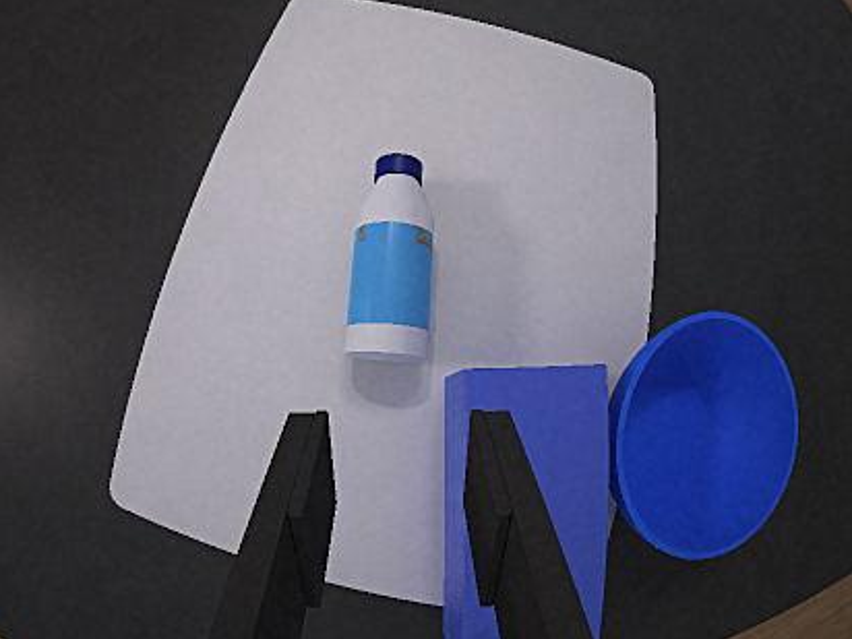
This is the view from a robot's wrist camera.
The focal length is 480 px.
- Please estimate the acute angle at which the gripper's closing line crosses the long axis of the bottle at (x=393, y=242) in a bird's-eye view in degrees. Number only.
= 86
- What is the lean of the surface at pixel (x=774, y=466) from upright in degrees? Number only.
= 10
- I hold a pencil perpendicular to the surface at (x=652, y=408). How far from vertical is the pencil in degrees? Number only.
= 0
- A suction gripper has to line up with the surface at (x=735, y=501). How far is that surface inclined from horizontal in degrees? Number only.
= 68
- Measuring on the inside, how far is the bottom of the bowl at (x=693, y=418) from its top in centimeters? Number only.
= 6
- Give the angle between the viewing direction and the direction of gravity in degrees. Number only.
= 12
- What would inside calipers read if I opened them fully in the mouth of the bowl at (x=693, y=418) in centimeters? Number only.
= 14
